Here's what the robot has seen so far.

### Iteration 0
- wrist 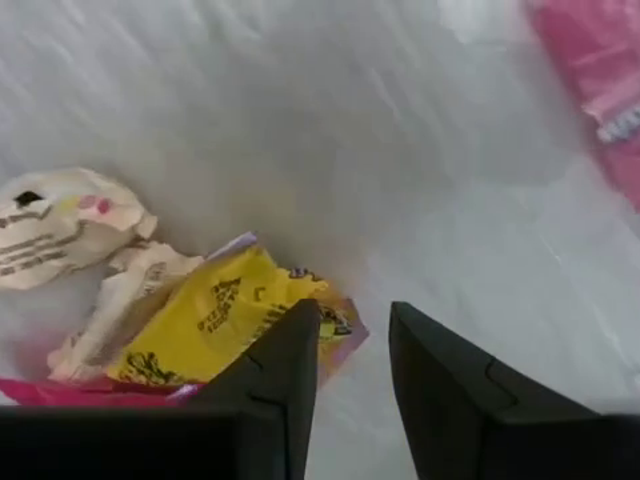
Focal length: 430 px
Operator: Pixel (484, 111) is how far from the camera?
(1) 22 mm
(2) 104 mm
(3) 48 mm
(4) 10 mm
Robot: 2
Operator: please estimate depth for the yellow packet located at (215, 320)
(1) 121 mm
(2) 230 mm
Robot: 1

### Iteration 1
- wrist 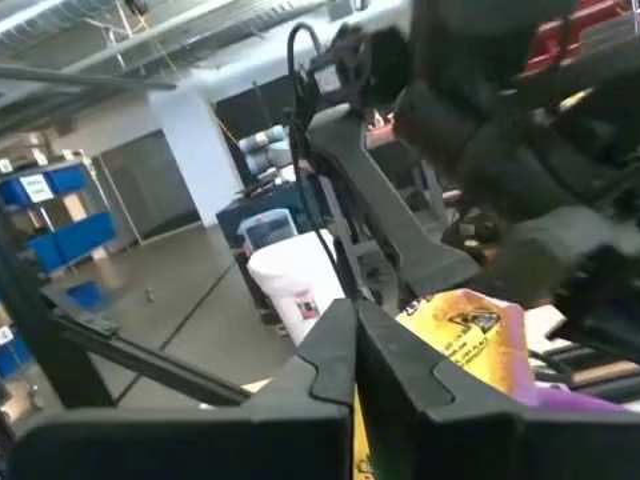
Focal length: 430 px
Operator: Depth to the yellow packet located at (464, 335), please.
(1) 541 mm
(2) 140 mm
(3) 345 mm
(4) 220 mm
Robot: 2

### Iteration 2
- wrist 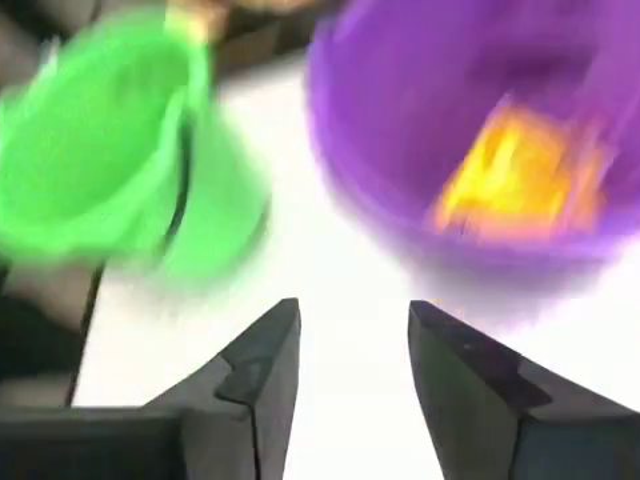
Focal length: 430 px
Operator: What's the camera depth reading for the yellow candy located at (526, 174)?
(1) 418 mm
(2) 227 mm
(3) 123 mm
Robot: 2
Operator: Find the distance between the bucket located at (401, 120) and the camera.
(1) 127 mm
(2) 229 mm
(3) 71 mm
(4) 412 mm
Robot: 2

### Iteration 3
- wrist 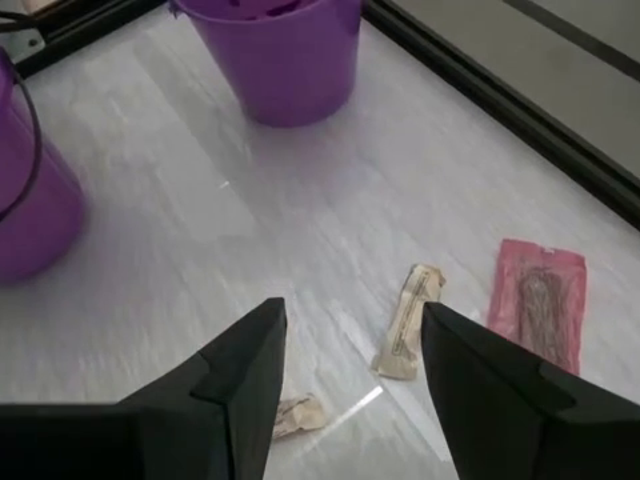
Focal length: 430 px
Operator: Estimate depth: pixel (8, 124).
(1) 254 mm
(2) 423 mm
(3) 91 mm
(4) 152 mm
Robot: 1
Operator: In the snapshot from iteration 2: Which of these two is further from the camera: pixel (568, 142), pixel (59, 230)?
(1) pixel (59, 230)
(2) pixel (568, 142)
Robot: 2
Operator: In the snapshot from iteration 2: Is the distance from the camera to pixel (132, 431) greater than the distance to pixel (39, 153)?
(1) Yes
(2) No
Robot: 2
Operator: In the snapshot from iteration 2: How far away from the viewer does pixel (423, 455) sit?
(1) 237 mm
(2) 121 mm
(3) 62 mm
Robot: 1
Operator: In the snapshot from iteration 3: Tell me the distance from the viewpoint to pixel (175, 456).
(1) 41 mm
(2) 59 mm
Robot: 1
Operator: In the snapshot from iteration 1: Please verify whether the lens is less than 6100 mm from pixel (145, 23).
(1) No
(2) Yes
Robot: 2
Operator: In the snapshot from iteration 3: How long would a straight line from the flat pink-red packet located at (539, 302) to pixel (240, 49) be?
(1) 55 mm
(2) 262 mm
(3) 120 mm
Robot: 2
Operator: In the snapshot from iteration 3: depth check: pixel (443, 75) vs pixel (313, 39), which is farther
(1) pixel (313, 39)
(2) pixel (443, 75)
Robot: 2
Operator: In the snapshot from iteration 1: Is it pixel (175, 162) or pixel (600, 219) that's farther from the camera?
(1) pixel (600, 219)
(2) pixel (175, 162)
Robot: 2
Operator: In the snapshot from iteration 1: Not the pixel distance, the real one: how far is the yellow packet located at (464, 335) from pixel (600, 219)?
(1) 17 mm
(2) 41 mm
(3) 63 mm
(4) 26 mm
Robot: 3
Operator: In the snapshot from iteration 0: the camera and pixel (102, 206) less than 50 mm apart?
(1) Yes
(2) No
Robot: 2
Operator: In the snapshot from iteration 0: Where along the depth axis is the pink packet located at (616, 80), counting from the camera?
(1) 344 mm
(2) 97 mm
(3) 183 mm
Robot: 2
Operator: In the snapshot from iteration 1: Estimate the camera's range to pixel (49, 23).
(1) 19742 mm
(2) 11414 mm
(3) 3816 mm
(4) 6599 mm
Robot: 3
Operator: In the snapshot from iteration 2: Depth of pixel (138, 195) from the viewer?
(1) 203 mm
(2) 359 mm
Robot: 1
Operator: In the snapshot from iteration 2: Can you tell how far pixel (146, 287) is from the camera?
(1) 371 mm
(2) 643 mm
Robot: 1
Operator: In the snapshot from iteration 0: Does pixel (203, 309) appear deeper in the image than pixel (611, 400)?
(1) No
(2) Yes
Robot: 1
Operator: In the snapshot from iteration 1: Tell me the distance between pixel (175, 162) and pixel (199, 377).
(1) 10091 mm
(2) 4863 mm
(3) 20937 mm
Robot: 2
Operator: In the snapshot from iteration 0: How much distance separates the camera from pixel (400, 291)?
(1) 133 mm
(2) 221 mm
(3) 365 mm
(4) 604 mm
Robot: 1
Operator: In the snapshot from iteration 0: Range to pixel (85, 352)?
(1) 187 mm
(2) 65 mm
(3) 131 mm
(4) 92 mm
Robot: 3
